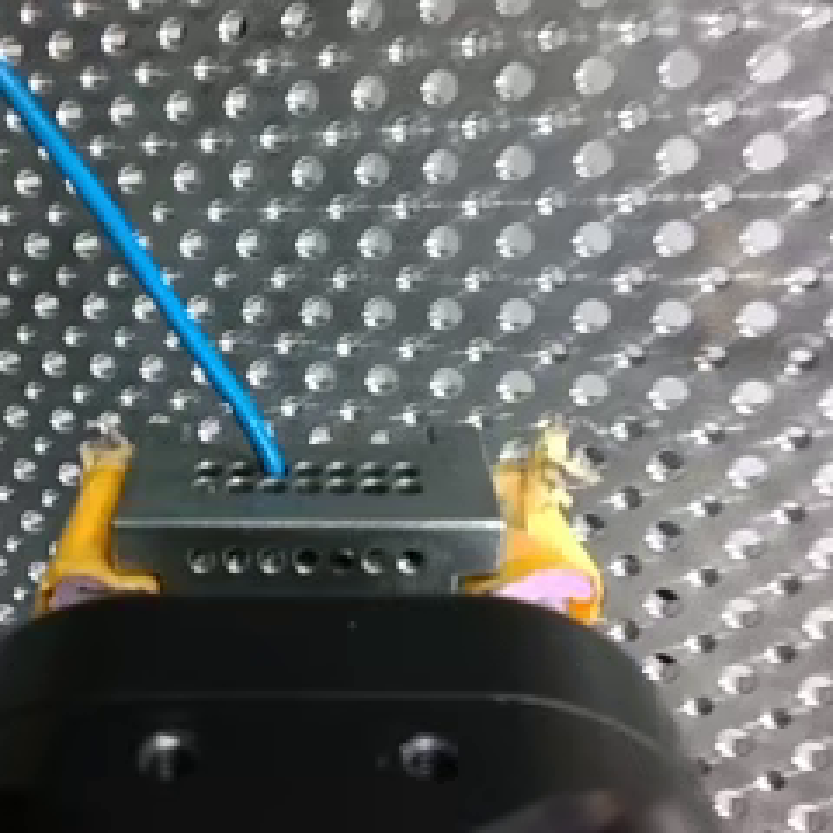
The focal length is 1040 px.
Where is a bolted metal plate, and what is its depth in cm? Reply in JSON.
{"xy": [650, 220], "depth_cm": 26.4}
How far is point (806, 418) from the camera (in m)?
0.262
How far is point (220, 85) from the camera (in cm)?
30.3
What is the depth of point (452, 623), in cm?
8.5
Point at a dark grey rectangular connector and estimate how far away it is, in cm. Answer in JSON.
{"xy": [380, 522], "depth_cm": 11.5}
